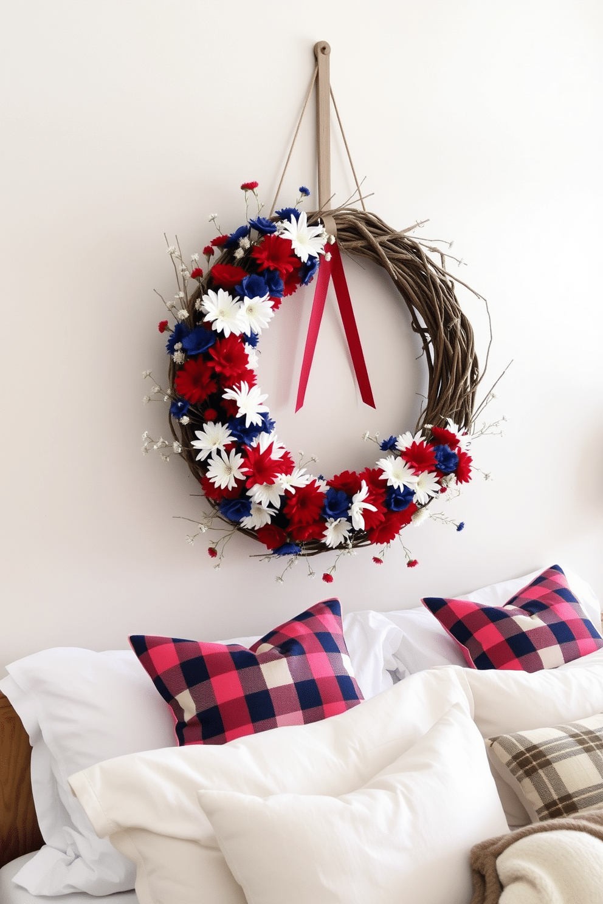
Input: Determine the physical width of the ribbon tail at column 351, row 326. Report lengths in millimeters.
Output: 22 mm
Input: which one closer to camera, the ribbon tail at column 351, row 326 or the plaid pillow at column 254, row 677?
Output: the plaid pillow
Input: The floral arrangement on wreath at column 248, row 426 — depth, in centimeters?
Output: 142.9 cm
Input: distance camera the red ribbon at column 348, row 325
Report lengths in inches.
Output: 63.2 in
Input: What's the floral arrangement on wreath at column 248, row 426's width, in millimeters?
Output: 444 mm
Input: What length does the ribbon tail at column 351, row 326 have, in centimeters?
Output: 28.2 cm
